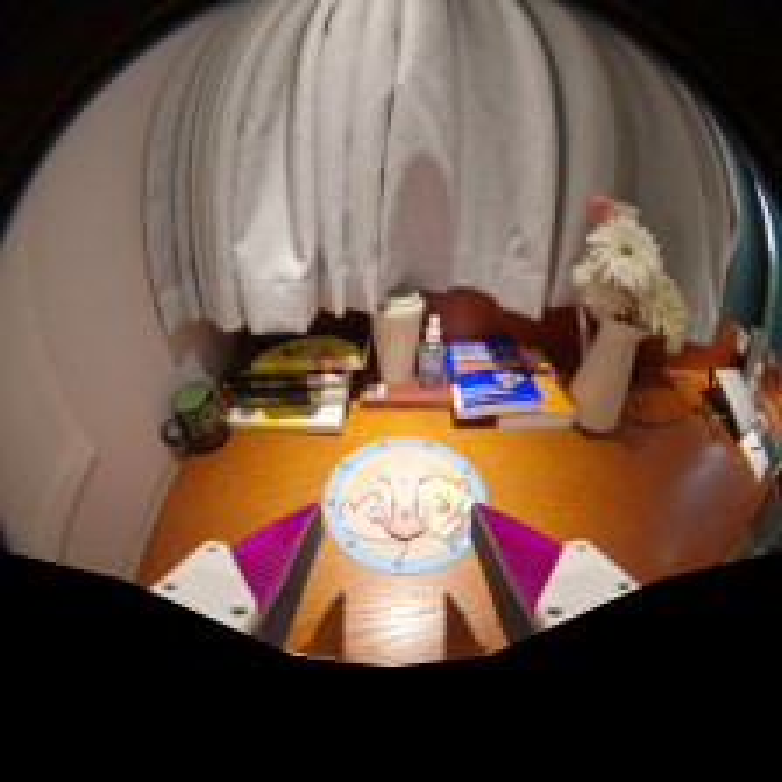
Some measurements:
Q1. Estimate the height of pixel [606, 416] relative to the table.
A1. Roughly 3.9 centimetres

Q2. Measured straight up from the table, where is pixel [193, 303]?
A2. Roughly 22.1 centimetres

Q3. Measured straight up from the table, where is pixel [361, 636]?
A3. Roughly 0.0 centimetres

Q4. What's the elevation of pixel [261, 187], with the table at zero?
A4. Roughly 38.2 centimetres

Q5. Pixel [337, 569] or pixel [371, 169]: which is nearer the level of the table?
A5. Pixel [337, 569]

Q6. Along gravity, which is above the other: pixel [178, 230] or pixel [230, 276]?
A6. Pixel [178, 230]

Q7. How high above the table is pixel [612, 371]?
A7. Roughly 12.2 centimetres

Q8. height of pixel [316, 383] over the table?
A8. Roughly 6.4 centimetres

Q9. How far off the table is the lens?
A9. Roughly 36.6 centimetres

